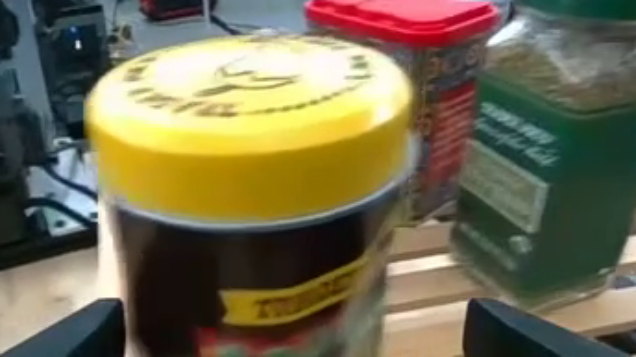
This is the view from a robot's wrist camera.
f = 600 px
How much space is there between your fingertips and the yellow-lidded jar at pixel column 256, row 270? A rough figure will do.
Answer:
0.03 metres
